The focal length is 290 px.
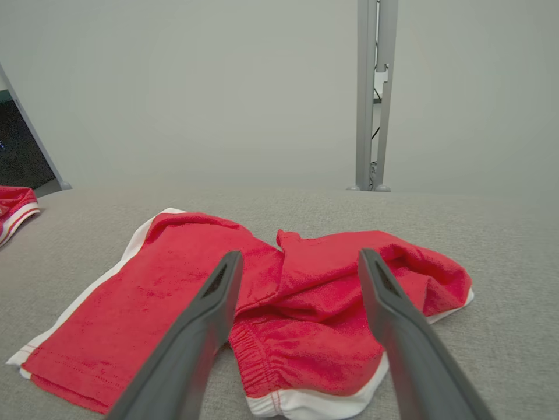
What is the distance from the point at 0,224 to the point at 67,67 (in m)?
0.579

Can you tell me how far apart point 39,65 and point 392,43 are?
892 millimetres

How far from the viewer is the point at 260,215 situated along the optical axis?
371mm

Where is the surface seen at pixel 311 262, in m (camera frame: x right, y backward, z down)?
(0.022, -0.198, 0.037)

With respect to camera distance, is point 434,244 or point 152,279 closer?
point 152,279

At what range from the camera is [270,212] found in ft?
1.241

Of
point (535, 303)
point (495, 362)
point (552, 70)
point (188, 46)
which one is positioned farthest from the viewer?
point (188, 46)

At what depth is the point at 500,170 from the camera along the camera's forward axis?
601 mm

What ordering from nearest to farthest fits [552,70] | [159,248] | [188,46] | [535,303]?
[535,303] < [159,248] < [552,70] < [188,46]

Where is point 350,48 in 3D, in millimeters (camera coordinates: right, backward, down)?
(140, -581, -317)

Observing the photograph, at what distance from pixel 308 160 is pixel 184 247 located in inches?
19.96

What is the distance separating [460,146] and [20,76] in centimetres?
116.3

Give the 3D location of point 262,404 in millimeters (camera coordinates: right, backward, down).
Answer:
(-9, -149, 106)

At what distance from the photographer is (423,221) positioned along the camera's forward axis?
12.67 inches

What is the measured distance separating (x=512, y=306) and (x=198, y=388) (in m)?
0.241

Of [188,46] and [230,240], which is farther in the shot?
[188,46]

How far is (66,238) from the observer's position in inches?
14.88

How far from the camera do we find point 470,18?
0.501m

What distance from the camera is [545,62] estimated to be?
49.1 centimetres

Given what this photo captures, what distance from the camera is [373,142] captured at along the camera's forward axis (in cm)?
66.5

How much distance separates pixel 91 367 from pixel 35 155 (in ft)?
6.897

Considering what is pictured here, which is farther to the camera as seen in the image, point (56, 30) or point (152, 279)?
point (56, 30)

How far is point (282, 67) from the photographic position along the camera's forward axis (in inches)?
25.09
